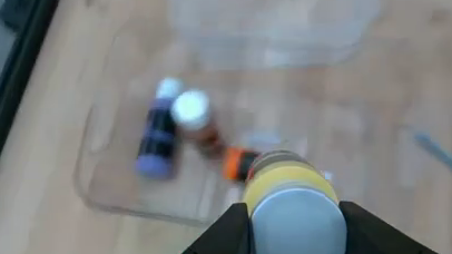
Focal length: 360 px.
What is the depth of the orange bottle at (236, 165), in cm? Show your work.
Real size ~ 3.1 cm
Opposite edges: (232, 179), (242, 149)
Apparent size = sqrt((242 - 232)**2 + (179 - 149)**2) = 32 px
Depth = focal length * real size / apparent size = 360 * 3.1 / 32 = 34.9 cm
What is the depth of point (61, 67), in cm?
43.0
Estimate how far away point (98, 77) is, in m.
0.423
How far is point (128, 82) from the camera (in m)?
0.418
